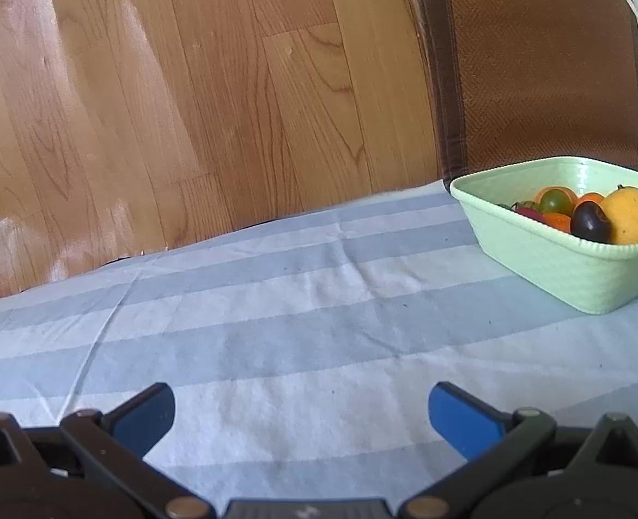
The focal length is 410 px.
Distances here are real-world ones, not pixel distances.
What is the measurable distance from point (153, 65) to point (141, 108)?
0.06 metres

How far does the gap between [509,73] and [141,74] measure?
44.1 cm

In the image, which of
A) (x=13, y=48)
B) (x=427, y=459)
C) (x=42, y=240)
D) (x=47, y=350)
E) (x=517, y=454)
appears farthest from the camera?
(x=42, y=240)

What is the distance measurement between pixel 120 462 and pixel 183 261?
0.37 meters

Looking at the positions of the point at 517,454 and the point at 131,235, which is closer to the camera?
the point at 517,454

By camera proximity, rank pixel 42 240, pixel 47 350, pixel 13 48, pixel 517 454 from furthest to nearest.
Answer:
pixel 42 240
pixel 13 48
pixel 47 350
pixel 517 454

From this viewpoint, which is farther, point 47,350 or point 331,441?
point 47,350

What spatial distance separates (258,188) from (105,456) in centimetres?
43.8

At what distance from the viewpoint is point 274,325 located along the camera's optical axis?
0.869ft

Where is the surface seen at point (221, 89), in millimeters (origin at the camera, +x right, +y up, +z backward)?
(-111, 199, -432)

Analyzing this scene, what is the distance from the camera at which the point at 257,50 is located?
0.42 metres

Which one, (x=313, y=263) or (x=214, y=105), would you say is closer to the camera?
(x=313, y=263)

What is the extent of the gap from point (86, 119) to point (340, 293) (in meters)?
0.39

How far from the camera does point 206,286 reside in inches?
13.56

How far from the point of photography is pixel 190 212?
48.6 cm

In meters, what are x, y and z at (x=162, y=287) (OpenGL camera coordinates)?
(-0.149, -0.025, -0.366)

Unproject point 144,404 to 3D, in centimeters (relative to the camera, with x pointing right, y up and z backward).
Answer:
(-5.3, -4.4, -11.0)

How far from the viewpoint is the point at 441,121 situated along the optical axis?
1.490 feet

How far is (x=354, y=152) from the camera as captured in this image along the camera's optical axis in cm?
47.7

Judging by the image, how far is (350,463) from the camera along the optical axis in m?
0.16

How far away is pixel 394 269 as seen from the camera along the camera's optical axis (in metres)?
0.30

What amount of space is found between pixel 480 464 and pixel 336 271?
260 mm

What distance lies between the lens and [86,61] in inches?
15.64
